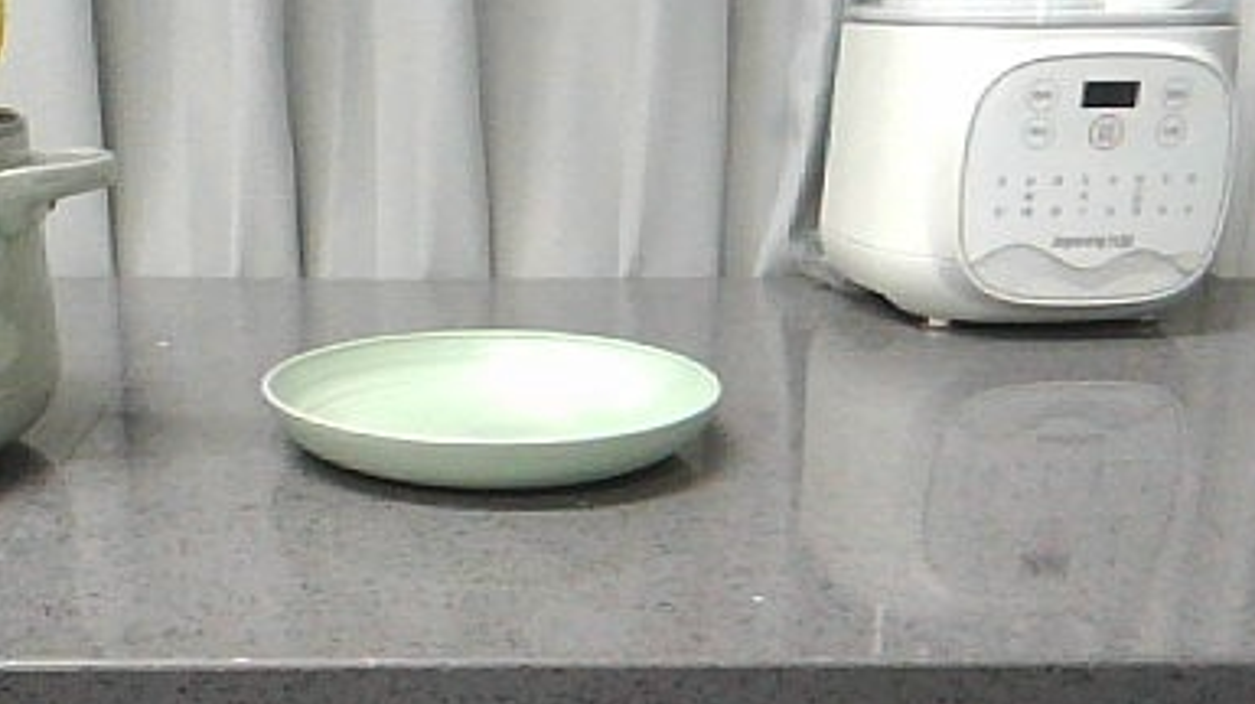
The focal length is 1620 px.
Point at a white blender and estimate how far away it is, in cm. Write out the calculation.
Pixel: (1038, 37)
Edge pixels: (838, 66), (1229, 84)
Span in the image = √((1229 - 838)² + (84 - 66)²) = 391 px
Actual span ≈ 21.2 cm
Distance = focal length × actual span / span in the image = 1620 × 21.2 / 391 = 87.8 cm
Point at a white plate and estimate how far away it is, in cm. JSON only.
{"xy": [457, 405], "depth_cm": 74.4}
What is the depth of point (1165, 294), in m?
0.90
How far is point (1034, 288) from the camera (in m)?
0.89
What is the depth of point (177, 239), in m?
1.10
